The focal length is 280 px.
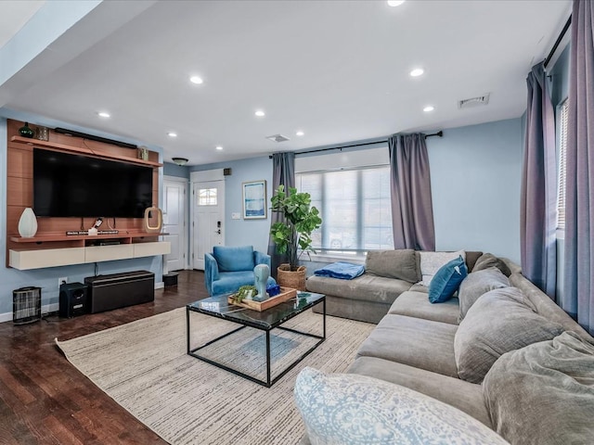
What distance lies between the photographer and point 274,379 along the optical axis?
2096 millimetres

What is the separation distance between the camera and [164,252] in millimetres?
4637

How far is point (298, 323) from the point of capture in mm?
3340

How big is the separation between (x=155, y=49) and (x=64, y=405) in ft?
8.42

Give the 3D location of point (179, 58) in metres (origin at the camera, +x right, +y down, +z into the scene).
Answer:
(-0.93, -1.29, 2.18)

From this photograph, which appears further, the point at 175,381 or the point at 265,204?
the point at 265,204

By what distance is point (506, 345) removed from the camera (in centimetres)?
127

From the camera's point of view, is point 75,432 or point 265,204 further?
point 265,204

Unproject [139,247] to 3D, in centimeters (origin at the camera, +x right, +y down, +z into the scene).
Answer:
(-244, 38, 429)

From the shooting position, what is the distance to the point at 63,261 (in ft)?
11.4

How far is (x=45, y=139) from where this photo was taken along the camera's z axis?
11.5 feet

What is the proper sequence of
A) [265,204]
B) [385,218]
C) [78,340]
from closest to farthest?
[78,340], [385,218], [265,204]

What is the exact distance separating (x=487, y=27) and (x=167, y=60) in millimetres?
2335

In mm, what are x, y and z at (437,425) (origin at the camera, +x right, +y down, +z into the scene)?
(248, 359, 487)

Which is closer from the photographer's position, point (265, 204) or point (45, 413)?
point (45, 413)

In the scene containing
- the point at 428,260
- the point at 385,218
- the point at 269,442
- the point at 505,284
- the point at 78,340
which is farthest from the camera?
the point at 385,218

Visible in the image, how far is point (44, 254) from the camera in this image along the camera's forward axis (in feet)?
10.9

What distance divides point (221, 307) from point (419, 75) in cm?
274

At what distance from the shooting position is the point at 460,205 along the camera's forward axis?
12.6 ft

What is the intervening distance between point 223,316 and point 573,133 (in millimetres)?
2581

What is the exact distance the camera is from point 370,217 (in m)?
4.50

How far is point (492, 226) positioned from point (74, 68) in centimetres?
485

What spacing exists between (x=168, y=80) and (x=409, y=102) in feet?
8.06
